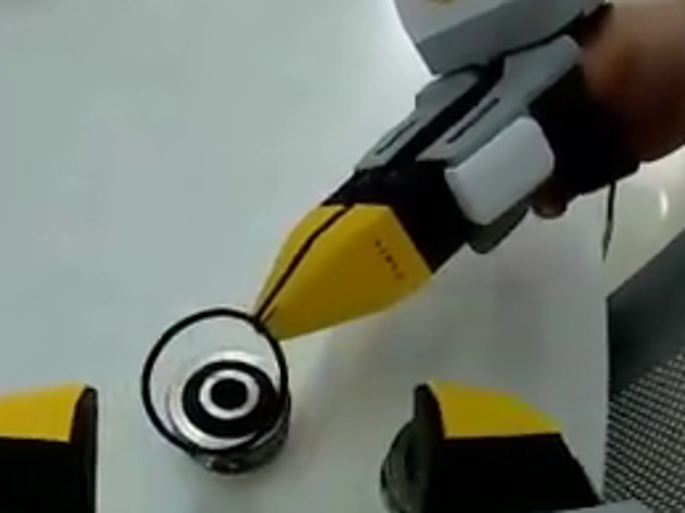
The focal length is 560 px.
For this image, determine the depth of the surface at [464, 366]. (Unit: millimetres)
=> 225
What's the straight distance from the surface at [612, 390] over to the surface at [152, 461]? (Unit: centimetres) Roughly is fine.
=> 21
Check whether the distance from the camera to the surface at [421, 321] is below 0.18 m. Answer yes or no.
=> no
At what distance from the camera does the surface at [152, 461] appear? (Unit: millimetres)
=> 182
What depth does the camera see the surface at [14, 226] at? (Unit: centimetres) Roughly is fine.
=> 25
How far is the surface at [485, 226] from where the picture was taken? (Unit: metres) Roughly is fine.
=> 0.17
